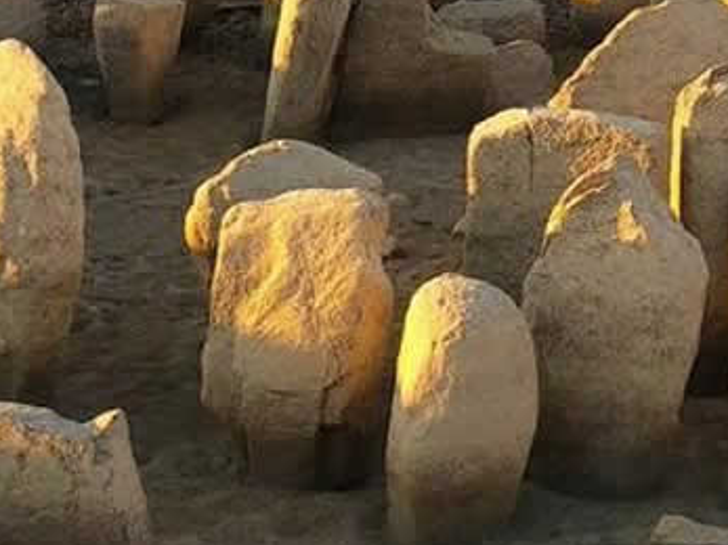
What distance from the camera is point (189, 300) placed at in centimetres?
735

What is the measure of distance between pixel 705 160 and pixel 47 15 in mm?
5207

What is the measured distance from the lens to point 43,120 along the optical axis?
6217mm

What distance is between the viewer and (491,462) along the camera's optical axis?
5367 mm

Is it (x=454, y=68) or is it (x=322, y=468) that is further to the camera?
(x=454, y=68)

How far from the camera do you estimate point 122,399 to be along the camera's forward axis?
653 centimetres

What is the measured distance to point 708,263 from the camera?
254 inches

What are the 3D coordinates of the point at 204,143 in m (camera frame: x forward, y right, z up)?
(9.19, -0.73, 0.59)

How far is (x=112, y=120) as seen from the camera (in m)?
9.48

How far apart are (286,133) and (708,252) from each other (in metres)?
2.83

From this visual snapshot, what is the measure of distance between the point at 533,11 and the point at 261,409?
15.6 ft

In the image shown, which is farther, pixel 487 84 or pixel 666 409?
pixel 487 84

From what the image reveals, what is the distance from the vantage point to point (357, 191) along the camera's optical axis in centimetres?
581

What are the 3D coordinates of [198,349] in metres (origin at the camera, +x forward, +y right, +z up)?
(6.91, -0.57, -0.26)

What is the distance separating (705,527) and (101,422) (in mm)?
1597

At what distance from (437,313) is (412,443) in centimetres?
35

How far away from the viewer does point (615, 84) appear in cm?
736

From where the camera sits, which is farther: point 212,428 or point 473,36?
point 473,36

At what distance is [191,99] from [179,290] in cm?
244

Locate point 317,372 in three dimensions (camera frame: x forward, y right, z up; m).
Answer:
(5.69, -0.13, -0.28)

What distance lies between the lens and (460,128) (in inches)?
362
